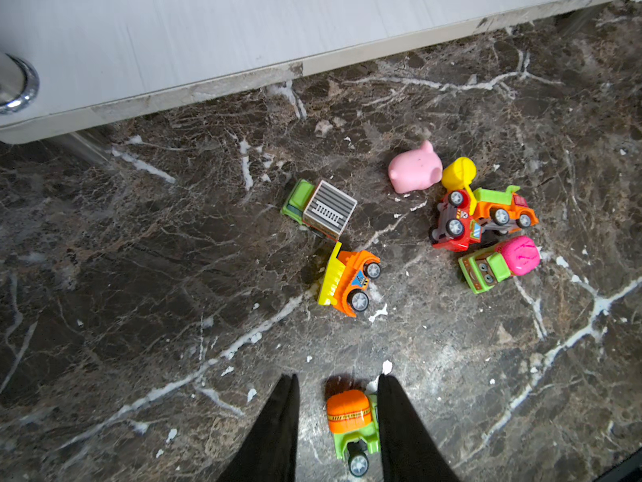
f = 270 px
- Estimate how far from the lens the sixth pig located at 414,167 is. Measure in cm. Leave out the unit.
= 20.5
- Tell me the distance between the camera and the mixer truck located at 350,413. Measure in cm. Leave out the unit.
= 17.9
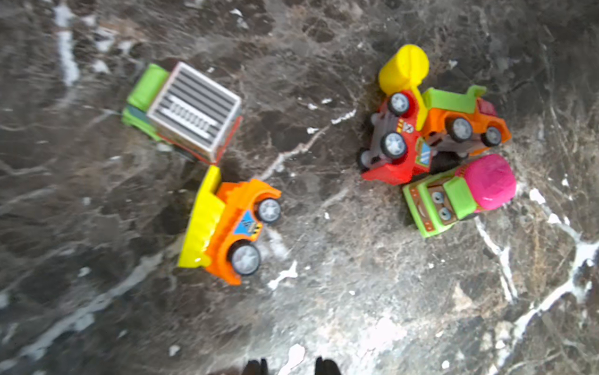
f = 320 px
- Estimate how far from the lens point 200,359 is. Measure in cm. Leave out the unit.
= 15.2
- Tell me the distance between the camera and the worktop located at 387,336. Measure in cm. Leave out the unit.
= 17.8
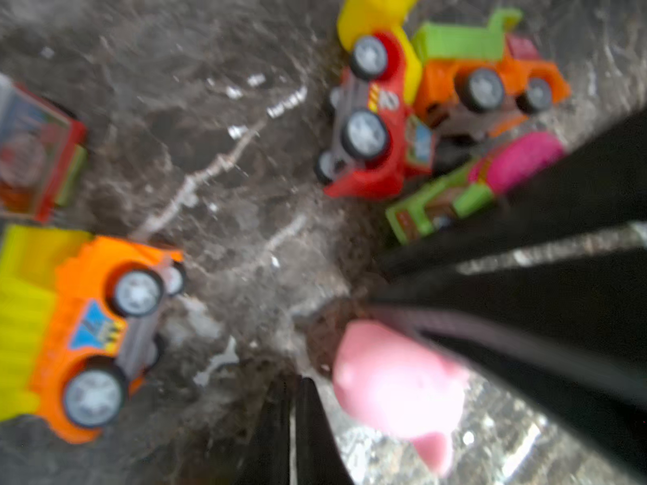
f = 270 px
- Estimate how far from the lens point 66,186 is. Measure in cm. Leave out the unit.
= 7.0
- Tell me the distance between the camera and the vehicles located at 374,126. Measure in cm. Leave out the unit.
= 7.5
